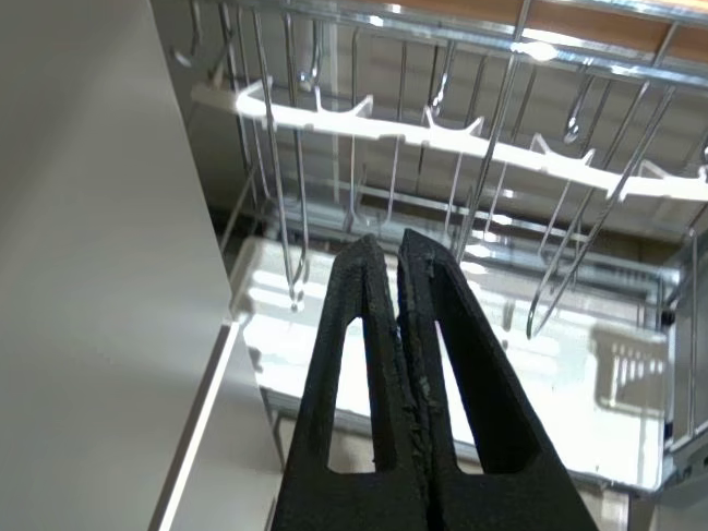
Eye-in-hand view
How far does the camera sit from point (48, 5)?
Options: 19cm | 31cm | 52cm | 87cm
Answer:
19cm
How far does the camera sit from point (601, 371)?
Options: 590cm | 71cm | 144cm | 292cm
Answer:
71cm
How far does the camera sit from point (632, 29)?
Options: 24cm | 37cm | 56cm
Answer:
37cm
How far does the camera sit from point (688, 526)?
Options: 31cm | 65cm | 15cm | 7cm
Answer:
65cm
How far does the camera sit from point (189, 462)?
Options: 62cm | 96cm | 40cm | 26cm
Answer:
40cm
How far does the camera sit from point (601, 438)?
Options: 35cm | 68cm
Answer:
68cm
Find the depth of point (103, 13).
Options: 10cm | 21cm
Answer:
21cm
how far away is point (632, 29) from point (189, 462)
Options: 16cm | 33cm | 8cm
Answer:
33cm
